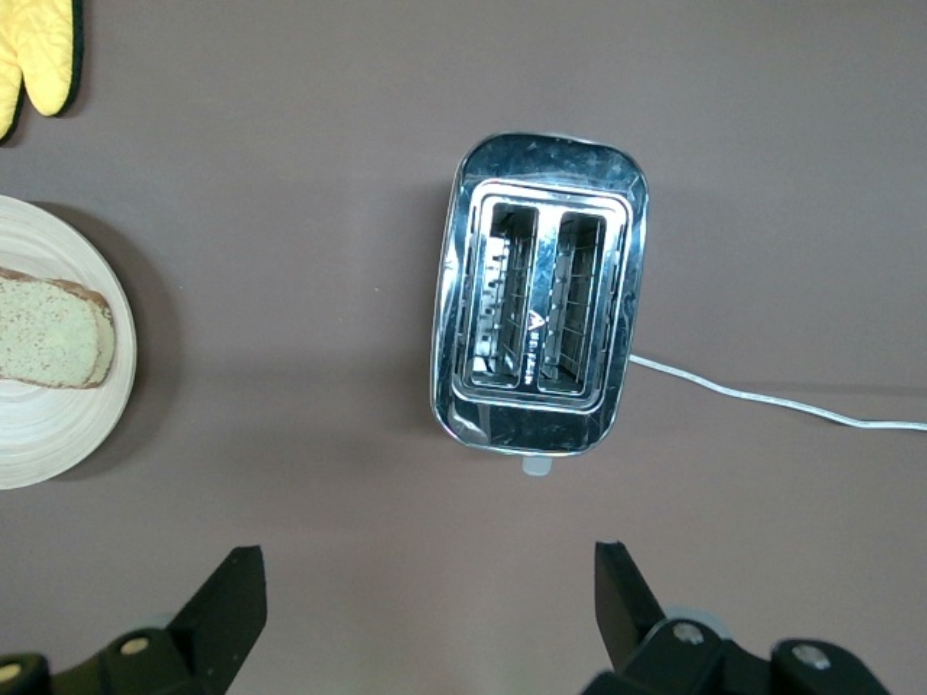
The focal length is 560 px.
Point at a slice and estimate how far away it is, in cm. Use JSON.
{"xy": [55, 322], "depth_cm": 56.7}
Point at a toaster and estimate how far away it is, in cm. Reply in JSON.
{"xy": [542, 254], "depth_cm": 42.6}
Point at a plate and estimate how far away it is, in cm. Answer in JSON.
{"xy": [52, 427], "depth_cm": 58.9}
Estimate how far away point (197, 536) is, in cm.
63.3
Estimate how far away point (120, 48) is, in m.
0.570
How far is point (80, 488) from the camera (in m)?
0.625
